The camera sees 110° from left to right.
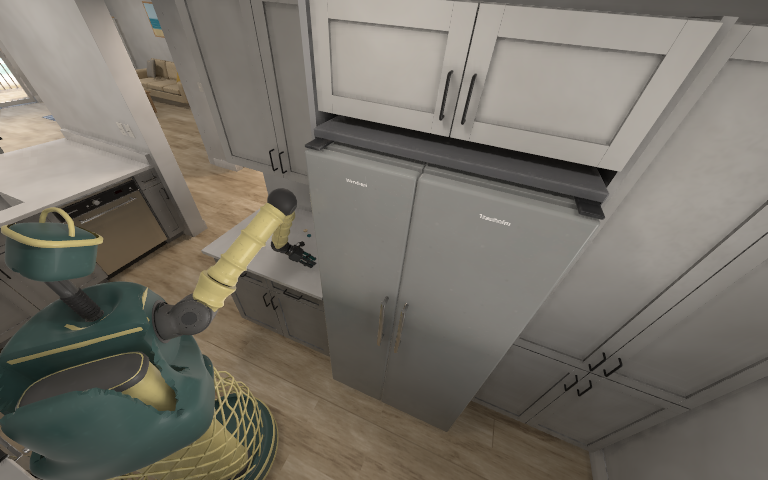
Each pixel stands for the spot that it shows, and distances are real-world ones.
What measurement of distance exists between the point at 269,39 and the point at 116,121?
90.14 inches

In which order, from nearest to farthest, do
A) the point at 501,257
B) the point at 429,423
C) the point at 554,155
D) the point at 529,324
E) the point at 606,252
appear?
the point at 554,155 < the point at 501,257 < the point at 606,252 < the point at 529,324 < the point at 429,423

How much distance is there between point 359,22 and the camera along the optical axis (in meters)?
0.76

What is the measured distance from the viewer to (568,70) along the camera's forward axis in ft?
2.15

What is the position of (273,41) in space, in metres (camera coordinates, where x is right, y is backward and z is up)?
(-0.483, -1.186, 0.868)

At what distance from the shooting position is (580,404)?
153.8cm

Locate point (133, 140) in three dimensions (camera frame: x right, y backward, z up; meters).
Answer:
(-2.318, -2.512, 0.921)

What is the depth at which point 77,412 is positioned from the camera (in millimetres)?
643

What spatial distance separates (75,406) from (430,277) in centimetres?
101.4

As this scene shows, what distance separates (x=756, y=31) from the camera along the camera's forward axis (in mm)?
577

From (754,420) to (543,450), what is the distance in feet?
3.71

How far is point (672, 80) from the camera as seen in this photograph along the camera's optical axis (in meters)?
0.59

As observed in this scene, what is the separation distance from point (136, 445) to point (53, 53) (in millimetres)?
3241

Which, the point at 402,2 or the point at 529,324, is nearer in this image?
the point at 402,2

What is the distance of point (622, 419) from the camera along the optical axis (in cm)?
148.0

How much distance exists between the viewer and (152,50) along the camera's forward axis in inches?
275.80

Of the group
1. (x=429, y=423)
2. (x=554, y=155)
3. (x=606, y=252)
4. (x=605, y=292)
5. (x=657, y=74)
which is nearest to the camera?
(x=657, y=74)

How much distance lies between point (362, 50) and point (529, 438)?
8.108 feet

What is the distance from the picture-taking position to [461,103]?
77.4 centimetres

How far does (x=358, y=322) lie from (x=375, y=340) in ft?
0.49

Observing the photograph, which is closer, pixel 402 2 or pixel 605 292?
pixel 402 2

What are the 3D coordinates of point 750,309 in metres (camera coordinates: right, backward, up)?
(1.232, -0.913, -0.234)
